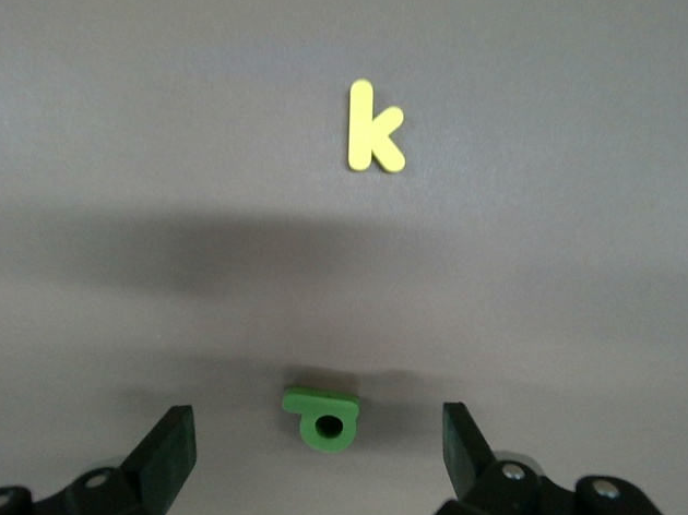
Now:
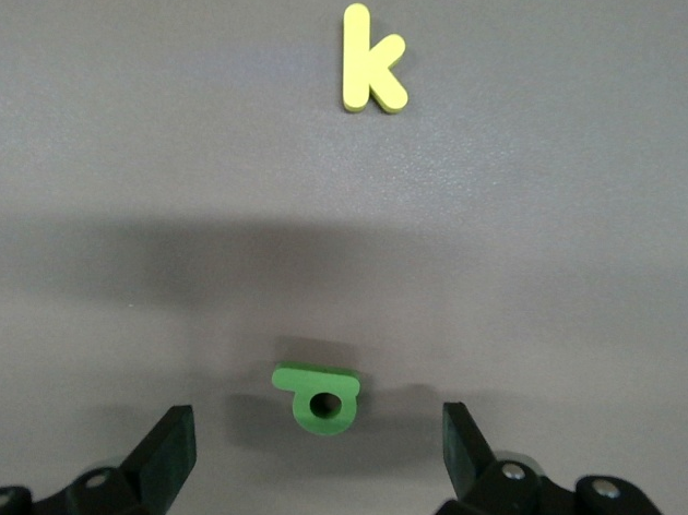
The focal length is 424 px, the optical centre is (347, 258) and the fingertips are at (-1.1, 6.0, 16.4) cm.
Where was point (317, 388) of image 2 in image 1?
[321, 411]
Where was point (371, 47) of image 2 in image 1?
[374, 118]
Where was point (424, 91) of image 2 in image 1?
[420, 152]
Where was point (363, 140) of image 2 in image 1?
[365, 193]
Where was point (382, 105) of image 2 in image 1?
[383, 166]
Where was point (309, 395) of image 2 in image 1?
[314, 417]
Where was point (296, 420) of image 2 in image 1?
[302, 438]
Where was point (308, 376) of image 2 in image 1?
[313, 401]
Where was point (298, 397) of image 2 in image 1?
[305, 419]
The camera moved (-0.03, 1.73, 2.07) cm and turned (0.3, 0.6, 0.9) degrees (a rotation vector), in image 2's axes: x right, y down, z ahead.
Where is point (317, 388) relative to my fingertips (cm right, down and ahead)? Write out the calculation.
Same point in image 1: (321, 411)
Lens distortion: small
Corrected for the turn = (321, 411) rotated by (-0.3, -0.6, -0.9) degrees = (319, 414)
Parallax in y = 414 - 388 = 26 px
Pixels from centre = 414 - 258 = 156 px
Depth = (focal length * move down - pixels from centre * move ahead) / parallax = (424 * 1.73 - 156 * 2.07) / 26 = (733.52 - 322.92) / 26 = 410.6 / 26 = 15.8 cm
Right of the camera = (x - centre x) * depth / focal length = (317 - 347) * 15.8 / 424 = -1.1 cm
Down from the camera = (y - centre y) * depth / focal length = (388 - 258) * 15.8 / 424 = 4.8 cm
From the fingertips = (right, down, depth) - fingertips = (-1.1, 4.8, 15.8) - (-1.1, 6.0, 16.4) = (0.0, -1.2, -0.6) cm
Between the fingers? maybe
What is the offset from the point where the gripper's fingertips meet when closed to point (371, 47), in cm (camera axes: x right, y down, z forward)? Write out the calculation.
Same point in image 1: (374, 118)
Lens distortion: small
Corrected for the turn = (374, 118) rotated by (-0.3, -0.6, -0.9) degrees = (367, 120)
Parallax in y = 120 - 47 = 73 px
Pixels from centre = 120 - 258 = -138 px
Depth = (focal length * move down - pixels from centre * move ahead) / parallax = (424 * 1.73 - (-138) * 2.07) / 73 = (733.52 - (-285.66)) / 73 = 1019.18 / 73 = 14.0 cm
Right of the camera = (x - centre x) * depth / focal length = (371 - 347) * 14.0 / 424 = 0.8 cm
Down from the camera = (y - centre y) * depth / focal length = (47 - 258) * 14.0 / 424 = -7.0 cm
From the fingertips = (right, down, depth) - fingertips = (0.8, -7.0, 14.0) - (-1.1, 6.0, 16.4) = (1.9, -13.0, -2.4) cm
Between the fingers? no
